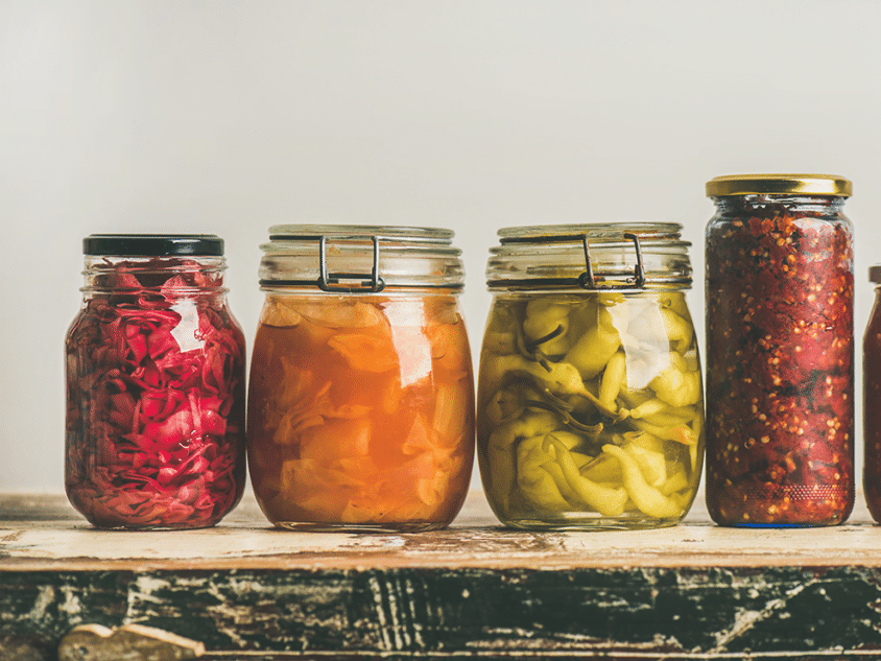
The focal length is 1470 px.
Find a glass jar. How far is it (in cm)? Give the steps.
Location: (780, 351)
Endpoints: (780, 174), (780, 524)
Apparent span = 524 − 174 = 350 px
True span ≈ 17.3 cm
Depth = focal length × true span / apparent span = 1470 × 17.3 / 350 = 72.7 cm
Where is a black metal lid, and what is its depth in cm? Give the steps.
Location: (151, 245)
Endpoints: (81, 245), (221, 245)
Apparent span = 221 − 81 = 140 px
True span ≈ 6.9 cm
Depth = focal length × true span / apparent span = 1470 × 6.9 / 140 = 72.5 cm
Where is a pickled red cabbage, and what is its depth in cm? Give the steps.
Location: (157, 400)
Endpoints: (153, 526), (161, 259)
Apparent span = √((161 − 153)² + (526 − 259)²) = 267 px
True span ≈ 13.2 cm
Depth = focal length × true span / apparent span = 1470 × 13.2 / 267 = 72.7 cm
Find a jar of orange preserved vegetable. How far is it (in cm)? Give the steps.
Location: (361, 381)
Endpoints: (359, 227), (361, 528)
Apparent span = √((361 − 359)² + (528 − 227)²) = 301 px
True span ≈ 14.8 cm
Depth = focal length × true span / apparent span = 1470 × 14.8 / 301 = 72.3 cm
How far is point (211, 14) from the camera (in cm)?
94.6
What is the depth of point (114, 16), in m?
0.951
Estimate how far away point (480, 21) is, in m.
0.940
